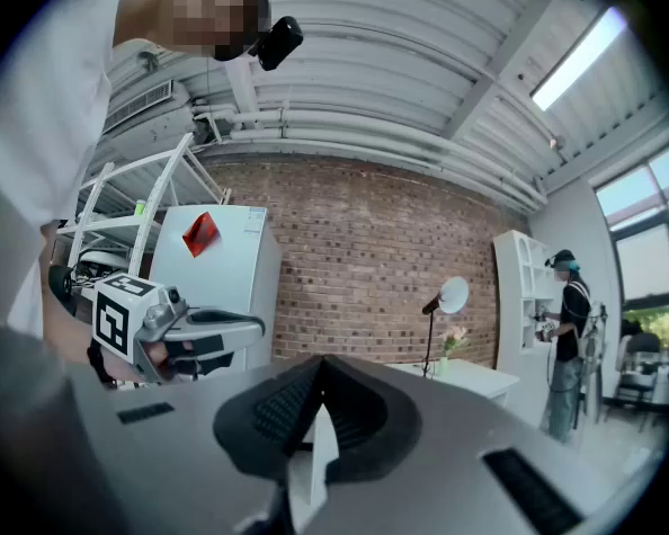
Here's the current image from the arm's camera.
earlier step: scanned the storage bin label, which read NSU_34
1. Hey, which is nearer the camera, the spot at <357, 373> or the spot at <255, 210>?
The spot at <357, 373>.
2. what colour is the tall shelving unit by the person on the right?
white
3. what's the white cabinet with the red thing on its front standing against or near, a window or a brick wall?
a brick wall
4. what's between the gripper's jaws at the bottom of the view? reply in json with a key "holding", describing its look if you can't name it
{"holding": "thin white object"}
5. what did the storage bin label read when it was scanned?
NSU_34
